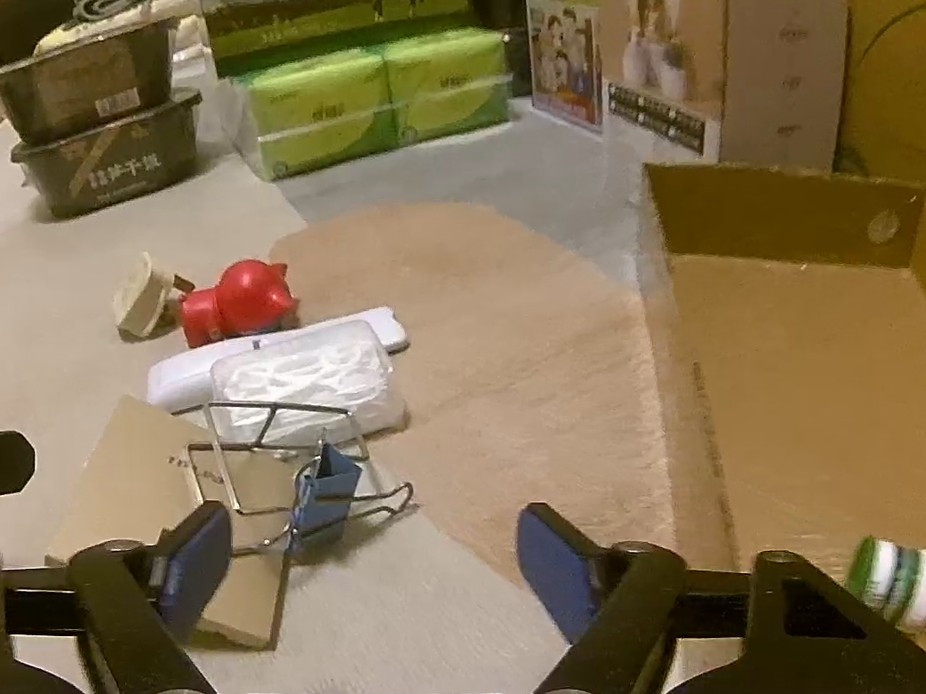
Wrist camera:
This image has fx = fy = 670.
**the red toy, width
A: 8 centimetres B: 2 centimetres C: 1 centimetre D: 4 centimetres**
D

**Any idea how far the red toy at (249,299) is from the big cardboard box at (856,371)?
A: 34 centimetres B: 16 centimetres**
A

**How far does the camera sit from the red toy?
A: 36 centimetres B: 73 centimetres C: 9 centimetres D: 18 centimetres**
A

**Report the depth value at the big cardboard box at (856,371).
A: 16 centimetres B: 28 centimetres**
B

